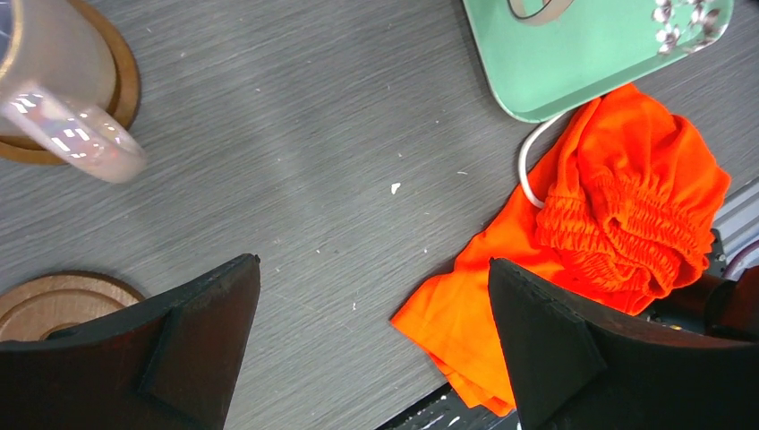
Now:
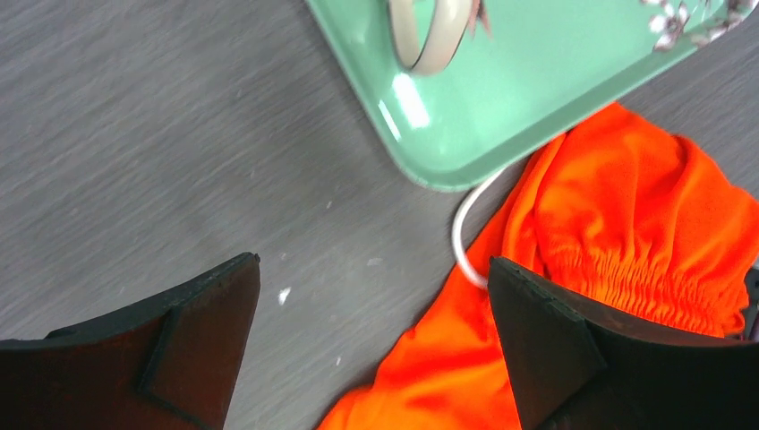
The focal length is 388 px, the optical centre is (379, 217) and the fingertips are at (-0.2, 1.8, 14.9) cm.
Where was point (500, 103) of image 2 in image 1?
[556, 72]
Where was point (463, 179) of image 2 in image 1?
[534, 117]
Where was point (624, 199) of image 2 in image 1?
[643, 143]
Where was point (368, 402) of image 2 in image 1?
[449, 283]
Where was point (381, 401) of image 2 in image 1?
[460, 282]
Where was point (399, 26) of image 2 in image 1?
out of view
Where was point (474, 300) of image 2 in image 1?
[530, 214]
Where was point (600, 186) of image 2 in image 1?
[625, 135]
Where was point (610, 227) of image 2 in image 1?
[633, 163]
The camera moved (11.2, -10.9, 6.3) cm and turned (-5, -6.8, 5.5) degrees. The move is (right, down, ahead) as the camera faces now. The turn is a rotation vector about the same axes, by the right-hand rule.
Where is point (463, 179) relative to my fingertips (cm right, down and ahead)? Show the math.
Same point in image 1: (534, 117)
Lens distortion: small
Corrected for the turn = (534, 117) rotated by (5, 6.8, -5.5) degrees = (583, 55)
Parallax in y = 55 - 179 = -124 px
Pixels from centre = 55 - 217 = -162 px
Depth = (focal length * move down - pixels from centre * move ahead) / parallax = (388 * (-10.9) - (-162) * 6.3) / (-124) = (-4229.2 - (-1020.6)) / (-124) = -3208.6 / (-124) = 25.9 cm
Right of the camera = (x - centre x) * depth / focal length = (463 - 379) * 25.9 / 388 = 5.6 cm
Down from the camera = (y - centre y) * depth / focal length = (179 - 217) * 25.9 / 388 = -2.5 cm
From the fingertips = (right, down, depth) - fingertips = (5.6, -2.5, 25.9) - (-0.2, 1.8, 14.9) = (5.8, -4.3, 11.0) cm
Between the fingers? no
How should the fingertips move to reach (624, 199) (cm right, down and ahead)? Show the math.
Same point in image 1: (643, 143)
Lens distortion: small
Corrected for the turn = (643, 143) rotated by (5, 6.8, -5.5) degrees = (713, 68)
Parallax in y = 68 - 199 = -131 px
Pixels from centre = 68 - 217 = -149 px
Depth = (focal length * move down - pixels from centre * move ahead) / parallax = (388 * (-10.9) - (-149) * 6.3) / (-131) = (-4229.2 - (-938.7)) / (-131) = -3290.5 / (-131) = 25.1 cm
Right of the camera ≈ 16.0 cm
Down from the camera ≈ -1.2 cm
From the fingertips = (right, down, depth) - fingertips = (16.0, -1.2, 25.1) - (-0.2, 1.8, 14.9) = (16.2, -3.0, 10.2) cm
Between the fingers? no
